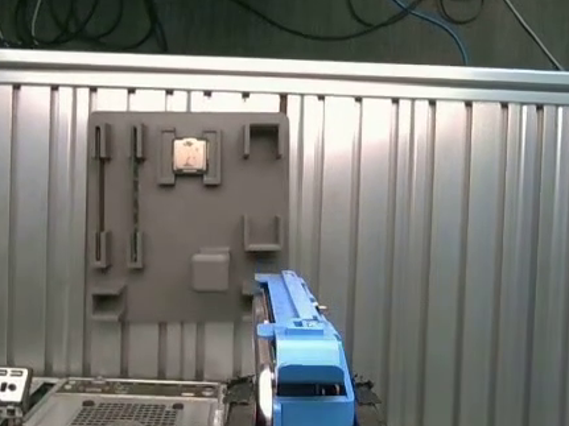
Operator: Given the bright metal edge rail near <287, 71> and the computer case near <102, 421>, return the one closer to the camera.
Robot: computer case
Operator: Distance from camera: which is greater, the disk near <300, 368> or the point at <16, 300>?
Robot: point at <16, 300>
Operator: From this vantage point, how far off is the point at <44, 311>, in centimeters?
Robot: 53.4
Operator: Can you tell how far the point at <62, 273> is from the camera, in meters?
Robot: 0.534
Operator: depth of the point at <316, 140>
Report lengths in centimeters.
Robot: 55.3
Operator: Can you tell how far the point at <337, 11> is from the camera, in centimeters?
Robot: 137.4
